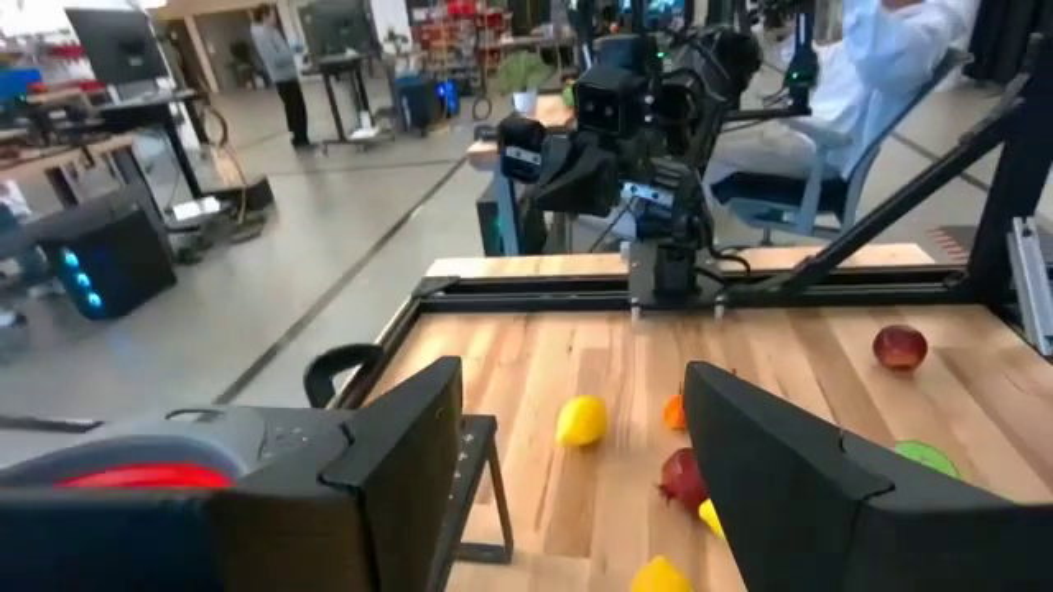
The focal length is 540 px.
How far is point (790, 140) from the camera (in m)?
2.032
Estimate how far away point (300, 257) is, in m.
3.087
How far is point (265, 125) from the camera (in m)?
5.594
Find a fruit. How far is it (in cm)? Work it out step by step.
Pixel: (900, 346)
Endpoints: (883, 364), (916, 330)
Size in the image = √((916 - 883)² + (364 - 330)²) = 47 px
Real size ≈ 4.7 cm
Distance from the camera = focal length · real size / size in the image = 540 · 4.7 / 47 = 54.0 cm
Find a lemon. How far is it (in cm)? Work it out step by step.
Pixel: (583, 413)
Endpoints: (558, 420), (606, 420)
Size in the image = 606 - 558 = 48 px
Real size ≈ 4.6 cm
Distance from the camera = focal length · real size / size in the image = 540 · 4.6 / 48 = 51.8 cm
